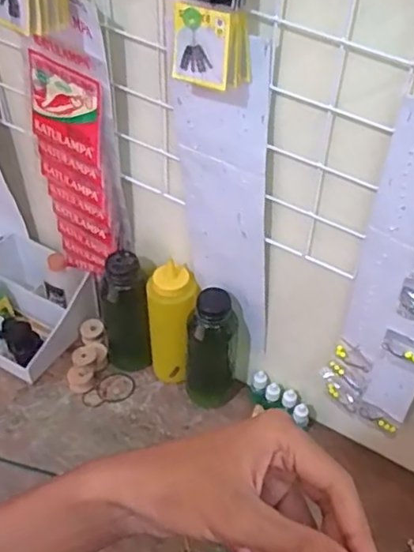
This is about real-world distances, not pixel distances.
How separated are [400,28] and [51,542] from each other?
39.8 centimetres

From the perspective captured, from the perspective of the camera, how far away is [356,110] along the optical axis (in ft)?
1.581

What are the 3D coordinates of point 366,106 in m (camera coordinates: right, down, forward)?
(0.130, -0.139, 0.475)

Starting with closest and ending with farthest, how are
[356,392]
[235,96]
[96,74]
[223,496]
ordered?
[223,496] → [235,96] → [96,74] → [356,392]

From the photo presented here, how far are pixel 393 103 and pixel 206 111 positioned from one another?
6.87 inches

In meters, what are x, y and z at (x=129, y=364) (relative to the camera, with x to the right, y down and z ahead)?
(-0.103, 0.120, 0.859)

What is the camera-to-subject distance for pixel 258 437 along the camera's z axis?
32.1cm

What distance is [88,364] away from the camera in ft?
2.714

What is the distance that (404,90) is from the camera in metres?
0.446

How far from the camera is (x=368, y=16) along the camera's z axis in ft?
1.409

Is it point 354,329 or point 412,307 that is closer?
point 412,307

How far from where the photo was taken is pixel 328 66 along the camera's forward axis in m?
0.473

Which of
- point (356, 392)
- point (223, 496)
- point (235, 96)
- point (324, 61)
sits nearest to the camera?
point (223, 496)

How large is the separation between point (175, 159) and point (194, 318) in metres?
0.198

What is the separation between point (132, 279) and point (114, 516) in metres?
0.433

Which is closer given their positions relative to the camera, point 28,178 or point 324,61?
point 324,61

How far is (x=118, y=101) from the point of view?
631mm

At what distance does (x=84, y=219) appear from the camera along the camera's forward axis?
75.9cm

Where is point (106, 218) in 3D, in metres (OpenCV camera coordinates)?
(-0.117, -0.069, 0.732)

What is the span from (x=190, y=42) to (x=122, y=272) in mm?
330

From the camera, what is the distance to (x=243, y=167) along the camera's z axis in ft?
1.890

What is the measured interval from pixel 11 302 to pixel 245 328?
341 millimetres

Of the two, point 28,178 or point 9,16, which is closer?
point 9,16
